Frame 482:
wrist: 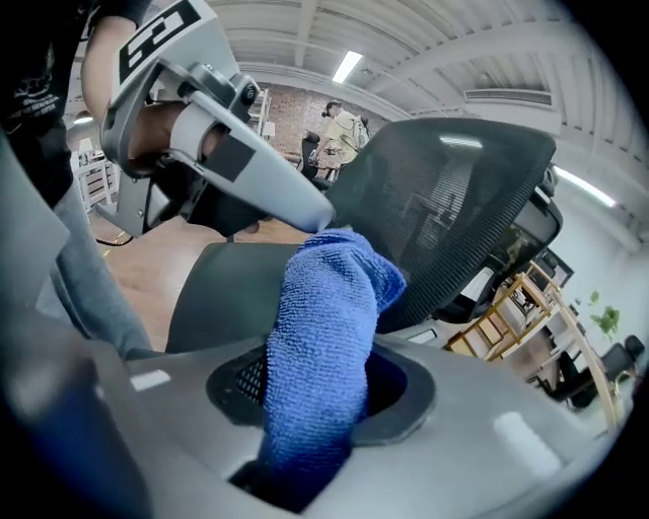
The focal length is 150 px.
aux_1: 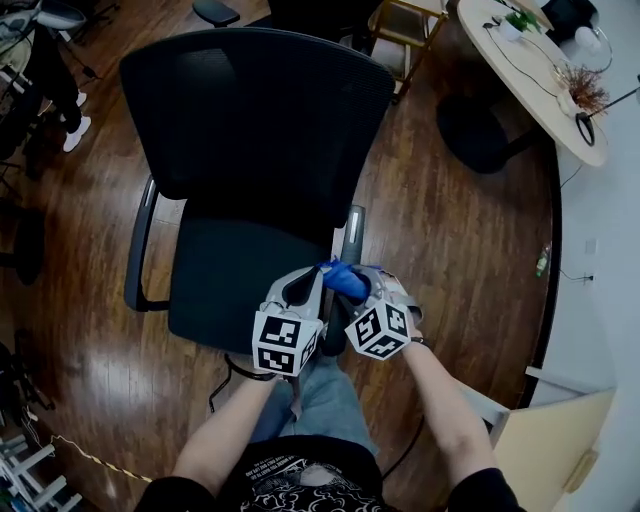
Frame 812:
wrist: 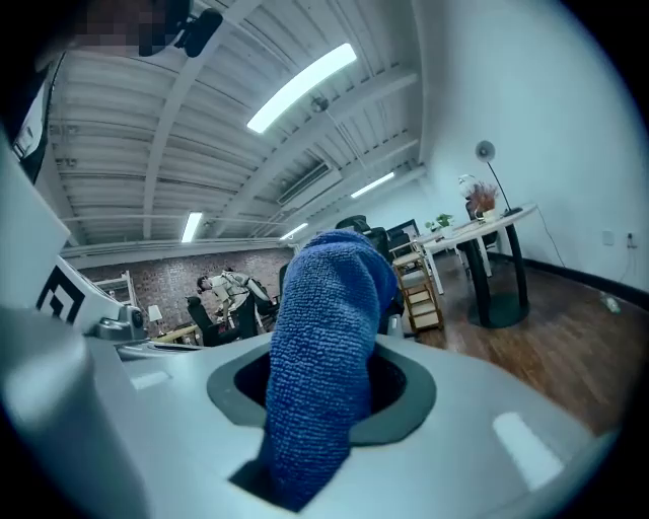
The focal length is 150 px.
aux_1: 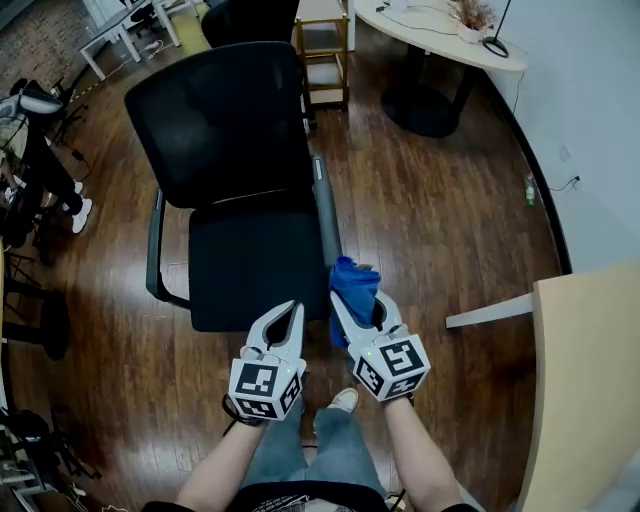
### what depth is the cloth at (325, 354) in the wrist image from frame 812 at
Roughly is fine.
5 cm

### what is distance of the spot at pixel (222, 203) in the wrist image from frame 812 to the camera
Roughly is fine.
298 cm

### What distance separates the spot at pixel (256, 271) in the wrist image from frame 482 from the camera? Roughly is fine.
45 cm

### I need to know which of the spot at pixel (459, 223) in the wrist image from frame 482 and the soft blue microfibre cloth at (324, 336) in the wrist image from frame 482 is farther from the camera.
the spot at pixel (459, 223) in the wrist image from frame 482

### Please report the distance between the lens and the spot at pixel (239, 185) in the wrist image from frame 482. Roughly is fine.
7 cm

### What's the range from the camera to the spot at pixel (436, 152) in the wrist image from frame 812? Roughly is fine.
227 cm

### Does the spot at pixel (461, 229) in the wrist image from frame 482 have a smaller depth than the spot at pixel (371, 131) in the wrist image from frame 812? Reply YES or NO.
YES

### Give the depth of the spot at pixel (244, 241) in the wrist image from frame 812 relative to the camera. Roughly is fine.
436 cm

